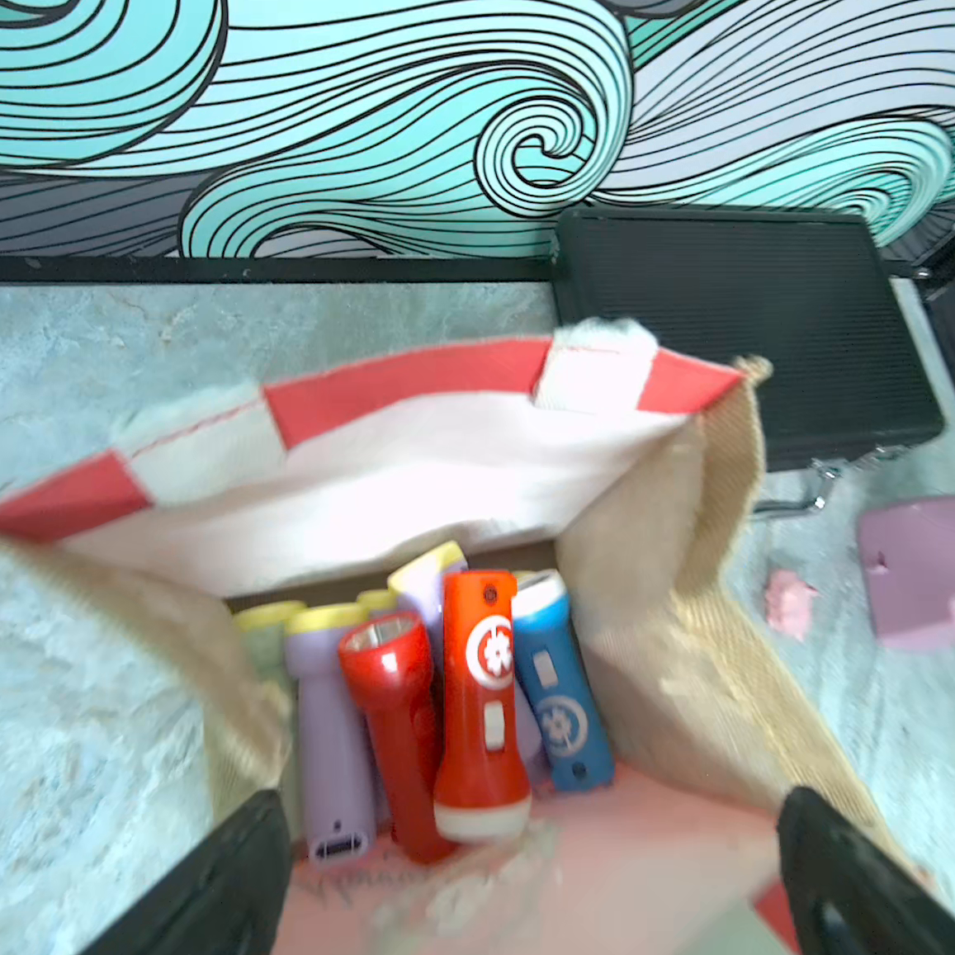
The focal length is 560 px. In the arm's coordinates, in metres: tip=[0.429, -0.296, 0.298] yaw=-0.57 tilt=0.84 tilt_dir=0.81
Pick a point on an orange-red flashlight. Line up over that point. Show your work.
Orange-red flashlight: at (484, 706)
Where the gripper would land: (447, 743)
Error right in the picture ≈ 0.017 m
Error up in the picture ≈ 0.017 m
Picture right, in the arm's axes = (cos(yaw), sin(yaw)) = (cos(-0.57), sin(-0.57)) = (0.842, -0.540)
Picture up, in the arm's axes = (-sin(yaw), cos(yaw)) = (0.540, 0.842)
Move = error right * picture right + error up * picture up = 0.017 * (0.842, -0.540) + 0.017 * (0.540, 0.842) = (0.023, 0.005) m
New position = tip + move = (0.429, -0.296) + (0.023, 0.005) = (0.452, -0.291) m
Distance to move = sqrt(0.023^2 + 0.005^2) = 0.024 m
Lined up before the move (within 0.02 m)? 0.024 >= 0.02, so no
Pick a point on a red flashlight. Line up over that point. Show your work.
Red flashlight: at (393, 733)
Where the gripper would land: (447, 743)
Error right in the picture ≈ -0.027 m
Error up in the picture ≈ 0.004 m
Picture right, in the arm's axes = (cos(yaw), sin(yaw)) = (cos(-0.57), sin(-0.57)) = (0.842, -0.540)
Picture up, in the arm's axes = (-sin(yaw), cos(yaw)) = (0.540, 0.842)
Move = error right * picture right + error up * picture up = -0.027 * (0.842, -0.540) + 0.004 * (0.540, 0.842) = (-0.021, 0.018) m
New position = tip + move = (0.429, -0.296) + (-0.021, 0.018) = (0.408, -0.278) m
Distance to move = sqrt((-0.021)^2 + 0.018^2) = 0.028 m
Lined up before the move (within 0.02 m)? 0.028 >= 0.02, so no
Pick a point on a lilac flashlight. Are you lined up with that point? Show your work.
Lilac flashlight: at (329, 741)
Where the gripper would land: (447, 743)
Error right in the picture ≈ -0.059 m
Error up in the picture ≈ 0.000 m
Picture right, in the arm's axes = (cos(yaw), sin(yaw)) = (cos(-0.57), sin(-0.57)) = (0.842, -0.540)
Picture up, in the arm's axes = (-sin(yaw), cos(yaw)) = (0.540, 0.842)
Move = error right * picture right + error up * picture up = -0.059 * (0.842, -0.540) + 0.000 * (0.540, 0.842) = (-0.050, 0.032) m
New position = tip + move = (0.429, -0.296) + (-0.050, 0.032) = (0.379, -0.264) m
Distance to move = sqrt((-0.050)^2 + 0.032^2) = 0.059 m
Lined up (within 0.02 m)? 0.059 >= 0.02, so no
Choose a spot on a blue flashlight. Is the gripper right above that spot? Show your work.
Blue flashlight: at (559, 717)
Where the gripper would land: (447, 743)
Error right in the picture ≈ 0.065 m
Error up in the picture ≈ 0.010 m
Picture right, in the arm's axes = (cos(yaw), sin(yaw)) = (cos(-0.57), sin(-0.57)) = (0.842, -0.540)
Picture up, in the arm's axes = (-sin(yaw), cos(yaw)) = (0.540, 0.842)
Move = error right * picture right + error up * picture up = 0.065 * (0.842, -0.540) + 0.010 * (0.540, 0.842) = (0.060, -0.027) m
New position = tip + move = (0.429, -0.296) + (0.060, -0.027) = (0.489, -0.323) m
Distance to move = sqrt(0.060^2 + (-0.027)^2) = 0.066 m
Lined up (within 0.02 m)? 0.066 >= 0.02, so no
